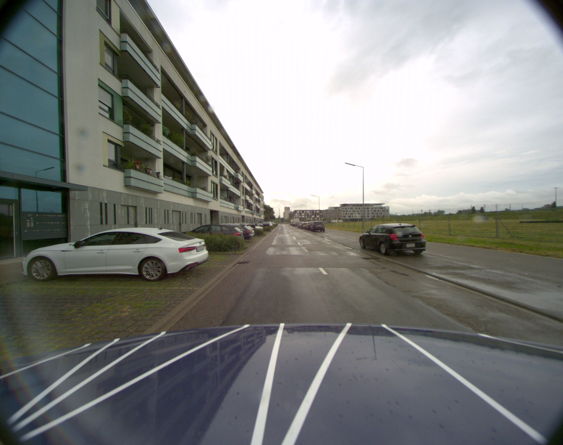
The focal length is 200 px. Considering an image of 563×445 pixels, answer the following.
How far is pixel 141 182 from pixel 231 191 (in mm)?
27194

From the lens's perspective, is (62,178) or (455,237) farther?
(455,237)

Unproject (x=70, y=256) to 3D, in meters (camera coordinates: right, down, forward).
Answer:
(-5.47, 0.83, 5.10)

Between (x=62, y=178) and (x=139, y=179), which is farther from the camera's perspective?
(x=139, y=179)

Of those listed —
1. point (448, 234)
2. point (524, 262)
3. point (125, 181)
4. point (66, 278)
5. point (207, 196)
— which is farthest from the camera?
point (207, 196)

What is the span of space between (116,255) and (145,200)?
11172 millimetres

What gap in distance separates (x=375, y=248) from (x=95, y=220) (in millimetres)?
14614

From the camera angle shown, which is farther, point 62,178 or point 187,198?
point 187,198

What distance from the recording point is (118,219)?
12047 millimetres

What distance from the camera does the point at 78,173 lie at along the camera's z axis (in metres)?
9.71

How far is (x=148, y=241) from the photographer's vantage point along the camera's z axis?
537 cm

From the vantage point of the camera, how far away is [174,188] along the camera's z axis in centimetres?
1857

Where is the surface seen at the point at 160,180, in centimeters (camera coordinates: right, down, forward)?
(-951, -343, 1545)

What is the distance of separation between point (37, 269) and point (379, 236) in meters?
12.1

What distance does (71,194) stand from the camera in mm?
9365

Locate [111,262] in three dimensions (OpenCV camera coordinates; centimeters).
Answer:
(-439, 96, 508)

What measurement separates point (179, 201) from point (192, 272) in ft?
52.6

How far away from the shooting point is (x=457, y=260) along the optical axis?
8.03 meters

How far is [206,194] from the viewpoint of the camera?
24.8 metres

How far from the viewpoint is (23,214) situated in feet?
25.8

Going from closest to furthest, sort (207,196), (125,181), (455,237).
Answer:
(125,181) → (455,237) → (207,196)

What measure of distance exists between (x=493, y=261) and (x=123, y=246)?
12637mm

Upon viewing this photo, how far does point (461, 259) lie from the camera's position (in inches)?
315
